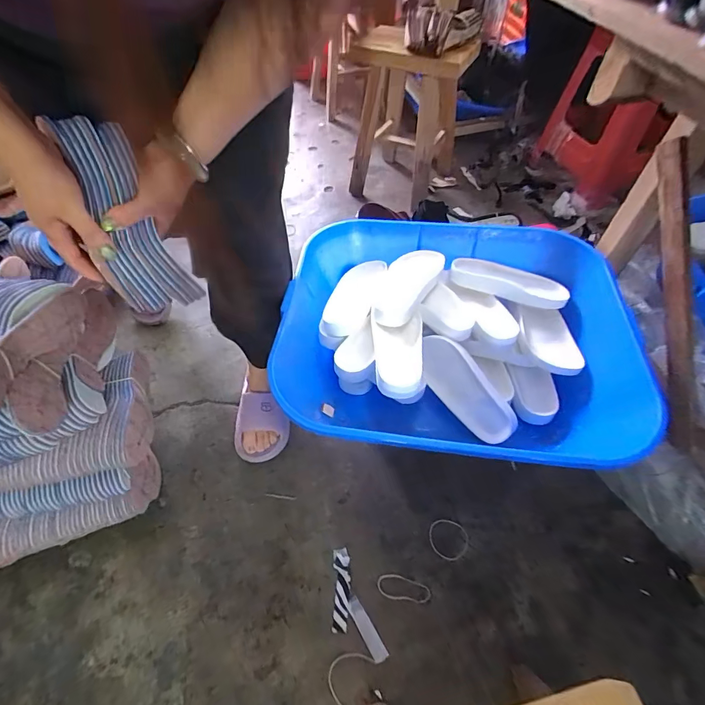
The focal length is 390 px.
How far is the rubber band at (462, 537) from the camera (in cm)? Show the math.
Edges: (449, 519), (449, 562)
True size ≈ 8.7 cm
Apparent size = 562 - 519 = 43 px
Distance = focal length × true size / apparent size = 390 × 8.7 / 43 = 78.9 cm
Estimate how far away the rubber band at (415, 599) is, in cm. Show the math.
Edges: (376, 582), (432, 596)
True size ≈ 11.0 cm
Apparent size = √((432 - 376)² + (596 - 582)²) = 58 px
Distance = focal length × true size / apparent size = 390 × 11.0 / 58 = 74.0 cm
